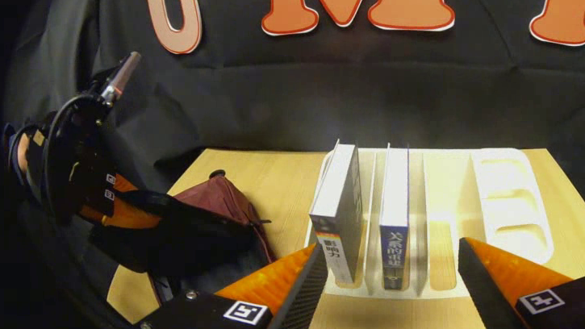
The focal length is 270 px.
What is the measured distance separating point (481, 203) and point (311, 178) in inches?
17.11

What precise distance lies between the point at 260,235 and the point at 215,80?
42.3 centimetres

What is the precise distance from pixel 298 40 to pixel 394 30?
0.18m

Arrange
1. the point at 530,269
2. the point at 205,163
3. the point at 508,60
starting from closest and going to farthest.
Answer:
the point at 530,269, the point at 508,60, the point at 205,163

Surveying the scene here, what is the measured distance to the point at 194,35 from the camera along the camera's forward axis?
20.46 inches

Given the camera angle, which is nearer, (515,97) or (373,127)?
(515,97)

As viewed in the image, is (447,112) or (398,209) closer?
(398,209)

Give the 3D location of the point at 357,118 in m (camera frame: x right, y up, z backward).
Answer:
(0.147, 0.117, -0.571)

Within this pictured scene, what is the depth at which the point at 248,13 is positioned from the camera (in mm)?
435

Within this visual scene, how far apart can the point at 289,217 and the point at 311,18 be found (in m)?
0.46

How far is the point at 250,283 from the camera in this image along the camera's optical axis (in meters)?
0.11

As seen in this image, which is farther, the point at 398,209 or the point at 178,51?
the point at 178,51

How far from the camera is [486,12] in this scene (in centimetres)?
26.7

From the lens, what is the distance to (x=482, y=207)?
0.28m

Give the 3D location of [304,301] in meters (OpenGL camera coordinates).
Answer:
(0.000, -0.073, -0.109)

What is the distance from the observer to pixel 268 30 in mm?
448

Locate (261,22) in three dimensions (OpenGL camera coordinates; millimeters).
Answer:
(-83, 301, -442)

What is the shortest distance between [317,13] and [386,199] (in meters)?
0.37

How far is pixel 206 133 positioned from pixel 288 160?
29.0 centimetres

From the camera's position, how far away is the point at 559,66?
26.9cm

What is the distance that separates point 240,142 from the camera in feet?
2.59

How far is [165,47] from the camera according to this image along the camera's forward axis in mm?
597

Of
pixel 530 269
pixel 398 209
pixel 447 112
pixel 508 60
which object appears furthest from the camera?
pixel 447 112
